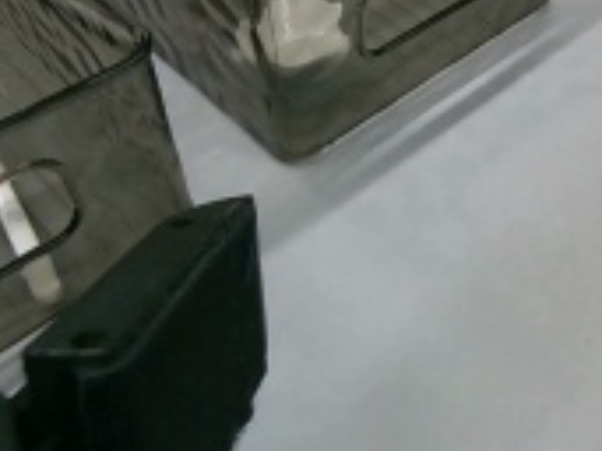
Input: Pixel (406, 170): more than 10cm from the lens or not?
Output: yes
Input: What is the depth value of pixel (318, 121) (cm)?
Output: 27.2
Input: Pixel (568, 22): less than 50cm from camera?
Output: yes
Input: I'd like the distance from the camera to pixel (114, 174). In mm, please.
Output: 227
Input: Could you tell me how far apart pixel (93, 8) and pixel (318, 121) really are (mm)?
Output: 80
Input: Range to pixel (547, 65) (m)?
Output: 0.301
